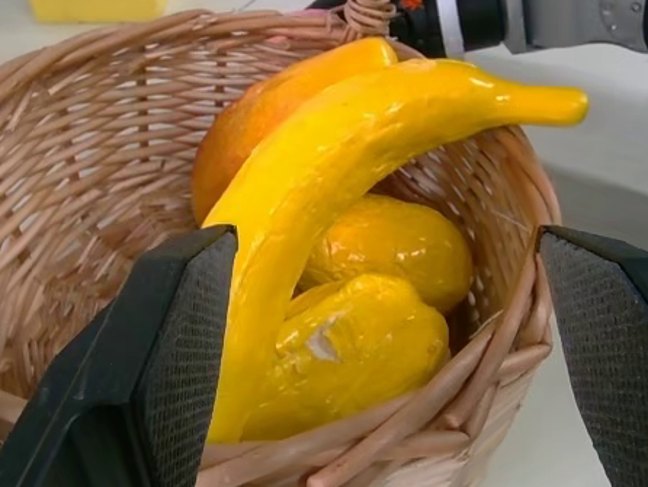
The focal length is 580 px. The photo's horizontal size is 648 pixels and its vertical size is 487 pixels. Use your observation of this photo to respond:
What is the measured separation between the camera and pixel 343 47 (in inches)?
8.61

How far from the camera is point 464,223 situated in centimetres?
23.0

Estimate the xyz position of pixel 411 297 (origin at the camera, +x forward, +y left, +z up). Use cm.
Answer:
(18.2, -2.8, -1.7)

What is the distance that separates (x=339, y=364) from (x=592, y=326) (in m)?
0.09

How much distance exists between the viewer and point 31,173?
0.731 ft

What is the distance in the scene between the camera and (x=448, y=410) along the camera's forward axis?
0.398 feet

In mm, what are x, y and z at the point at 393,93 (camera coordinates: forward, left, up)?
(180, -22, 48)

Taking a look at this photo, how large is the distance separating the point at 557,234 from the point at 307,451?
0.06m

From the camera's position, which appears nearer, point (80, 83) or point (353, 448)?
point (353, 448)

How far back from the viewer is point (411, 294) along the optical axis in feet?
0.60

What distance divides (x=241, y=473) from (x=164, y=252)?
0.147ft

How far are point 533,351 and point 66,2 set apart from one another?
458 millimetres

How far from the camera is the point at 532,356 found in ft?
0.43

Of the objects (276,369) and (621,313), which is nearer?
(621,313)

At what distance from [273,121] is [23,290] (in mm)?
122

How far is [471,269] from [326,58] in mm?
100

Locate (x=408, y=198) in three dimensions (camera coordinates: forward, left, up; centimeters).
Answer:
(24.9, -3.7, 2.0)

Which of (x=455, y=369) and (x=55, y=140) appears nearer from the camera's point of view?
(x=455, y=369)

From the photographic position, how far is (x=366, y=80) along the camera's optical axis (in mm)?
183

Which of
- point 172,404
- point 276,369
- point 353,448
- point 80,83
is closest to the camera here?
point 172,404

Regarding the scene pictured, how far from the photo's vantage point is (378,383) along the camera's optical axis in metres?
0.17

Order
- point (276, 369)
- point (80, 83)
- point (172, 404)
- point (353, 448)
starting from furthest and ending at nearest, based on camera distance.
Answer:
point (80, 83)
point (276, 369)
point (353, 448)
point (172, 404)

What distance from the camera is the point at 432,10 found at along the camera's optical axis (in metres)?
0.32
